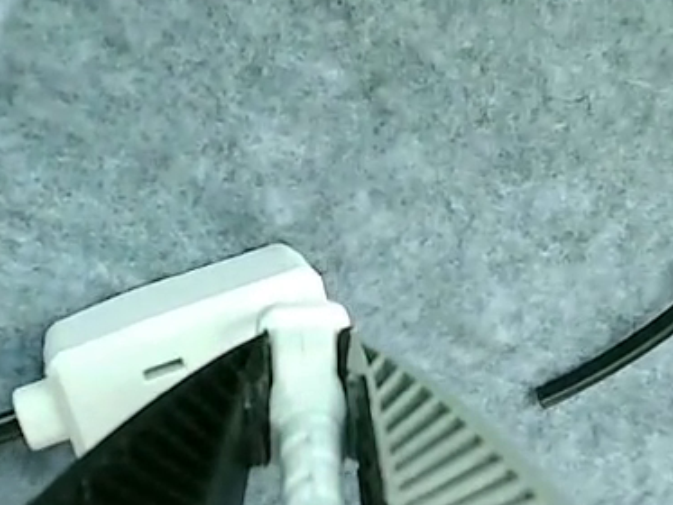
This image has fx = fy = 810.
### How far away from the viewer does the white two-prong plug near <304, 419> sit? No need to be exact.
121 mm

### How far away from the viewer does the surface at <576, 215> sit? No need to be exact.
168 mm

### How far away from the viewer does the surface at <466, 199> sit? No need to be exact.
161 mm

### How far away from the viewer does the surface at <628, 284> sit? No need to be exact.
176 mm

### How far away from the viewer does the surface at <0, 397> sit? No need to be exact.
147 mm

### How far away from the viewer does the surface at <192, 213> sit? No need to be exact.
146 mm

